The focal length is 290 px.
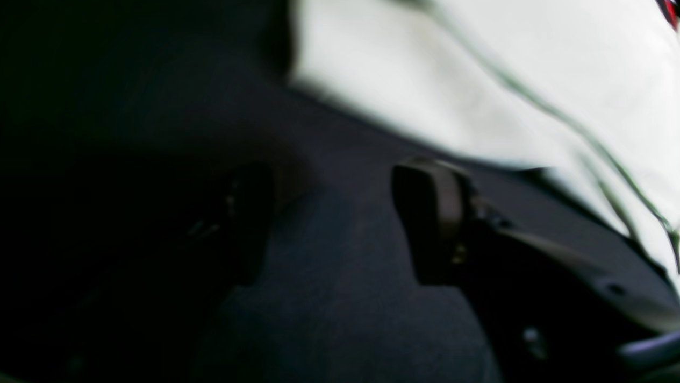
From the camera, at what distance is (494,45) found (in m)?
0.207

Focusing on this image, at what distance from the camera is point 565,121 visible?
236mm

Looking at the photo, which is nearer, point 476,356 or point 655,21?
point 476,356

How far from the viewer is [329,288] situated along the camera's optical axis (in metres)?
0.142

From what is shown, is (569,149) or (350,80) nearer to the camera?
(350,80)

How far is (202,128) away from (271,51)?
49 millimetres

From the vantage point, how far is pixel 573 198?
23.2cm

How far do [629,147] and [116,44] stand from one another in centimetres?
40.7

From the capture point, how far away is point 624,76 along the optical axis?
286 millimetres

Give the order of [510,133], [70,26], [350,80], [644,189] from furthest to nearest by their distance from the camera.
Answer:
1. [644,189]
2. [510,133]
3. [350,80]
4. [70,26]

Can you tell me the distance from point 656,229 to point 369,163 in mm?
337

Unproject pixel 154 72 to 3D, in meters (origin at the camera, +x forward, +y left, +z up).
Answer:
(0.119, 0.075, 0.048)

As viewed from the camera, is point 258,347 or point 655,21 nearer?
point 258,347

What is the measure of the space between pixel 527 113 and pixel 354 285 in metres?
0.184

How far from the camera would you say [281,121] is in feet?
0.457

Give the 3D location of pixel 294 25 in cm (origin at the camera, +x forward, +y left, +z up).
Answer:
(14.5, 2.2, 8.2)

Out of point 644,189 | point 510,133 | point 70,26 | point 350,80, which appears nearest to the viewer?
point 70,26

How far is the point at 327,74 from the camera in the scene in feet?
0.494

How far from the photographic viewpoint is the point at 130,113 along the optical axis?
11.5 centimetres

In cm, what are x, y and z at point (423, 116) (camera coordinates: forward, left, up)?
(17.5, -5.0, 4.5)

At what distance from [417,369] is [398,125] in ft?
0.447

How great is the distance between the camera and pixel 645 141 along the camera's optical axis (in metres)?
0.293

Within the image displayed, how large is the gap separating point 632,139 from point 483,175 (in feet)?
0.726
